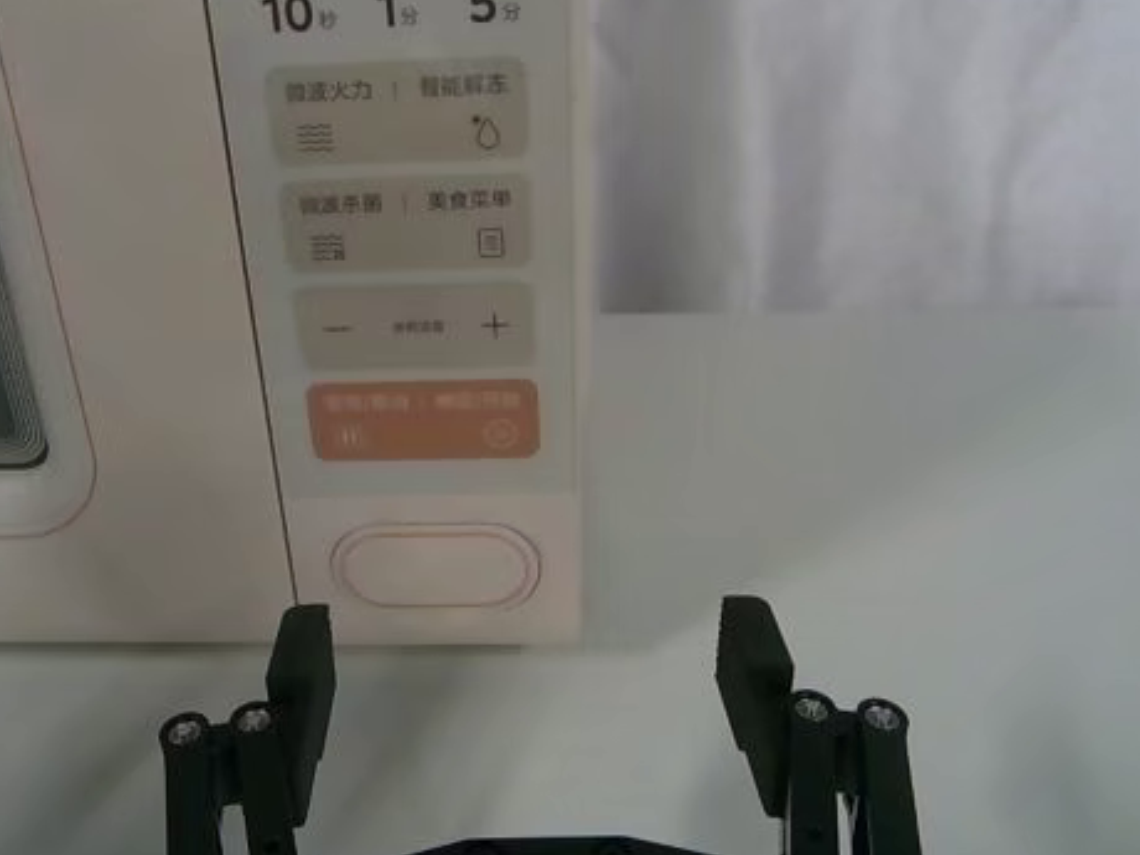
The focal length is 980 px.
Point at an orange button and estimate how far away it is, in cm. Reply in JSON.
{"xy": [484, 417], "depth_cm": 24.9}
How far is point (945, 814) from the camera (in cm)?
24.0
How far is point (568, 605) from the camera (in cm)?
27.5
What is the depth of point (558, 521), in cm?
26.2
